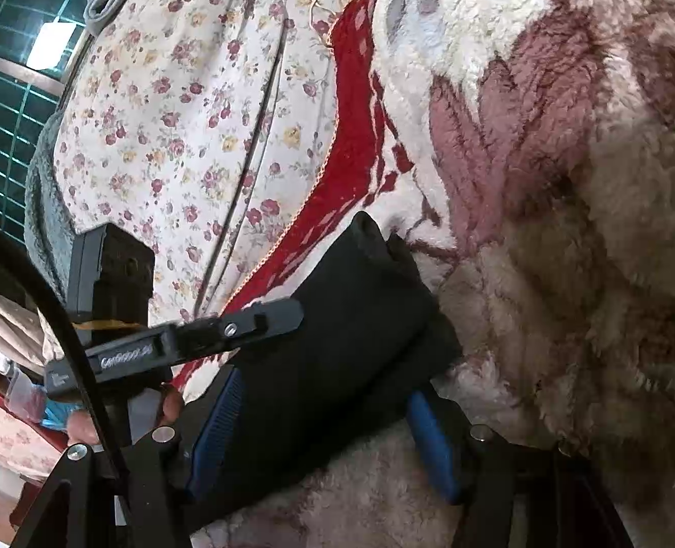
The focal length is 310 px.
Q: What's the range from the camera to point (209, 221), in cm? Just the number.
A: 41.3
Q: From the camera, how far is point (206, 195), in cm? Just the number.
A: 40.5
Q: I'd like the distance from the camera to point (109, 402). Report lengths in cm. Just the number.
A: 14.5
